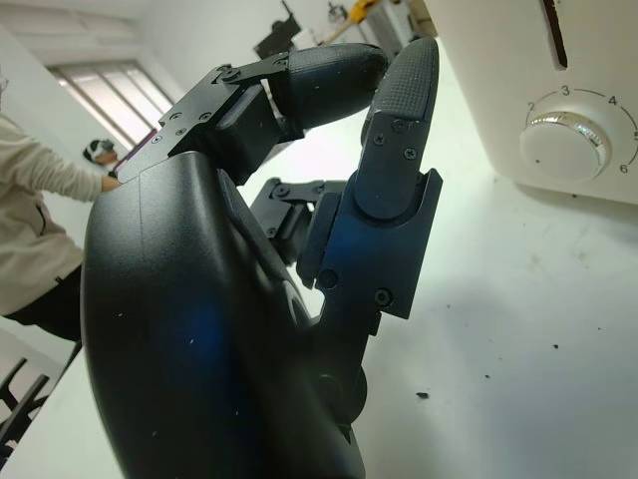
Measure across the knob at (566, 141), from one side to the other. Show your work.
Physical span ≈ 2.6 cm
Edges: (549, 177), (580, 115)
Span in pixels = √((580 - 549)² + (177 - 115)²) = 69 px
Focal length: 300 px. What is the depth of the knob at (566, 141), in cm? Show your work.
Depth = focal length · physical span / span in pixels = 300 · 2.6 / 69 = 11.3 cm
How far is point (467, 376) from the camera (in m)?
0.12
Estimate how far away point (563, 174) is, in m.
0.11
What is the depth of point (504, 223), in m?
0.16
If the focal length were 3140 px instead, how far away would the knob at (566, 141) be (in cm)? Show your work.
Depth = focal length · physical span / span in pixels = 3140 · 2.6 / 69 = 118.3 cm
